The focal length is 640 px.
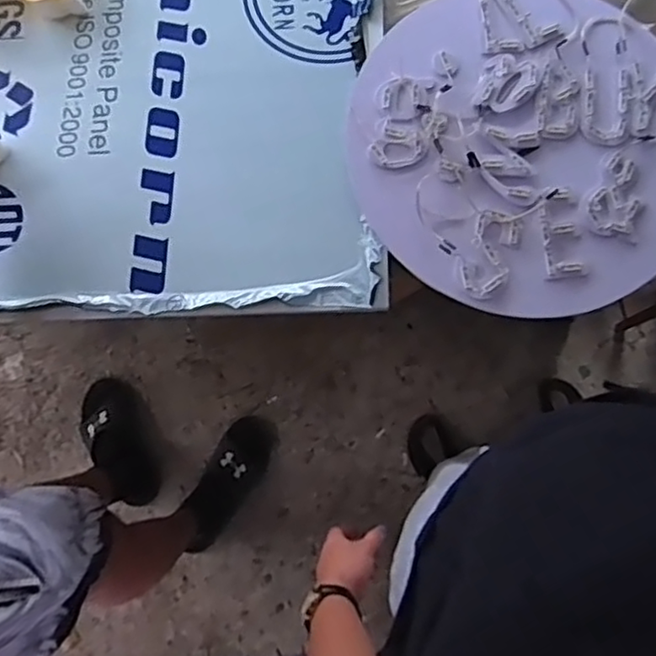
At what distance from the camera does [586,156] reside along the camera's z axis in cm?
74.6

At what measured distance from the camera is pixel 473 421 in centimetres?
151.4

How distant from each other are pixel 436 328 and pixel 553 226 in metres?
0.79

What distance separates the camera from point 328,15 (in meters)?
0.82

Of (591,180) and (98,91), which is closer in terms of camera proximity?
(591,180)

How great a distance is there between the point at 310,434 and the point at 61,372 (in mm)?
620

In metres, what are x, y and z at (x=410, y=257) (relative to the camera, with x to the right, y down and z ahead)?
(0.099, -0.087, 0.748)

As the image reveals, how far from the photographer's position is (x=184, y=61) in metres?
0.85

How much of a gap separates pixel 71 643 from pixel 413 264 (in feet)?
4.17

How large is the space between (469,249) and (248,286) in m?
0.26

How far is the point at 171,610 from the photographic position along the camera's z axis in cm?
155.6

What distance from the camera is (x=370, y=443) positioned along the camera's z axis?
1515 millimetres

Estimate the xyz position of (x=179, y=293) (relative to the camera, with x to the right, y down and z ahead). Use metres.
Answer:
(-0.168, -0.048, 0.793)

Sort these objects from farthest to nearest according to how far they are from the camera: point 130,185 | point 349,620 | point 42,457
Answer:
point 42,457 → point 130,185 → point 349,620

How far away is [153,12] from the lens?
34.49 inches

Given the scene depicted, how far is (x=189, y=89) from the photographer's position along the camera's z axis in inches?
33.16

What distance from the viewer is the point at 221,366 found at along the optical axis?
160.7 centimetres

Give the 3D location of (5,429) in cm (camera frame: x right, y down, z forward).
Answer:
(-73.4, 21.1, 169.6)

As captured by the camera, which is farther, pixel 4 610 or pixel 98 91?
pixel 98 91

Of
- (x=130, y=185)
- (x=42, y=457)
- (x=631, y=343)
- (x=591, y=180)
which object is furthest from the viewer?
(x=42, y=457)

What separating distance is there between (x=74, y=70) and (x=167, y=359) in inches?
34.46

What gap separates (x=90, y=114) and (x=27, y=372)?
99.3 centimetres

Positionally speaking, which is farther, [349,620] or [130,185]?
[130,185]
